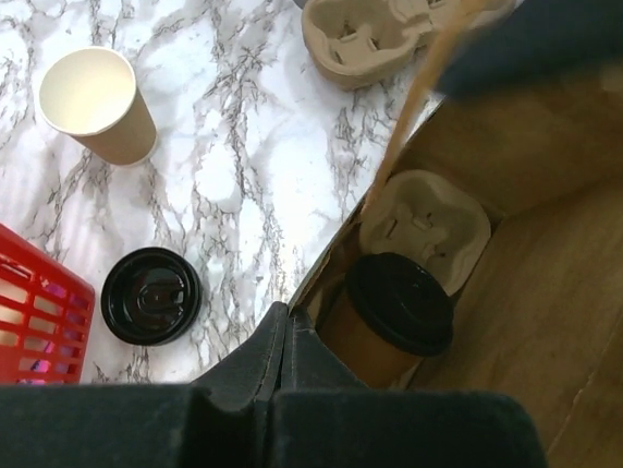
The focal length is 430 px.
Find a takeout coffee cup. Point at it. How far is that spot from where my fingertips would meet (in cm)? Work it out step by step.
Where the fingertips would meet: at (289, 315), depth ~ 14.9 cm
Takeout coffee cup: at (93, 104), depth ~ 37.5 cm
Forward = object depth - fingertip depth = 37.5 - 14.9 = 22.6 cm
Right of the fingertips ~ -18.4 cm
Down from the fingertips ~ -15.8 cm
Straight-line distance = sqrt(forward**2 + right**2 + down**2) = sqrt(22.6**2 + (-18.4)**2 + (-15.8)**2) = 33.2 cm
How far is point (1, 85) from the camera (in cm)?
48.0
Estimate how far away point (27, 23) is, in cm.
50.0
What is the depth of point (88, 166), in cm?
45.3
